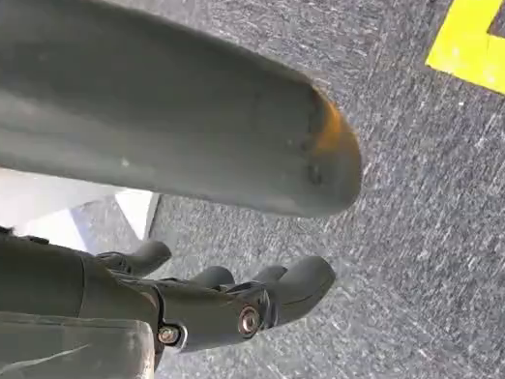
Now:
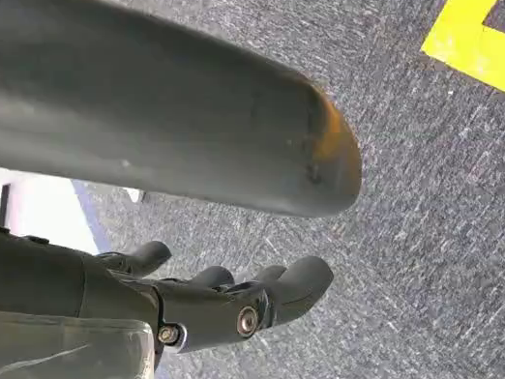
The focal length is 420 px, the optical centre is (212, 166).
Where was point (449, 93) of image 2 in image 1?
[460, 104]
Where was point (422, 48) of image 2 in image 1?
[426, 62]
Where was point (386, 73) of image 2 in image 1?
[392, 90]
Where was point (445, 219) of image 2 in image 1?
[469, 235]
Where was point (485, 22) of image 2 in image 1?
[489, 31]
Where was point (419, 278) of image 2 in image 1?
[448, 300]
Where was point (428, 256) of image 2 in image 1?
[455, 275]
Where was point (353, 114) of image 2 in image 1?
[362, 133]
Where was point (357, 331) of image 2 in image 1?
[386, 361]
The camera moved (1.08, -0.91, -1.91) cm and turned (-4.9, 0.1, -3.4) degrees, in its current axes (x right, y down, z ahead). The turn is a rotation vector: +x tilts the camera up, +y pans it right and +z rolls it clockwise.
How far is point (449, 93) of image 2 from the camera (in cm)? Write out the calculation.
Same point in image 1: (460, 104)
Lens distortion: small
Without the rotation = (460, 104) rotated by (4.9, -0.1, 3.4) degrees = (467, 82)
Disparity in x = 467 − 449 = 18 px
Pixels from centre = 467 − 212 = 255 px
Depth = (focal length × move right − pixels from centre × move ahead) ÷ disparity = (420 × 1.08 − 255 × (-1.91)) ÷ 18 = (453.6 − (-487.05)) ÷ 18 = 940.65 ÷ 18 = 52.3 cm
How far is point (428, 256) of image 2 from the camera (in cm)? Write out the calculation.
Same point in image 1: (455, 275)
Lens distortion: small
Without the rotation = (455, 275) rotated by (4.9, -0.1, 3.4) degrees = (444, 251)
Disparity in x = 444 − 428 = 16 px
Pixels from centre = 444 − 212 = 232 px
Depth = (focal length × move right − pixels from centre × move ahead) ÷ disparity = (420 × 1.08 − 232 × (-1.91)) ÷ 16 = (453.6 − (-443.12)) ÷ 16 = 896.72 ÷ 16 = 56.0 cm
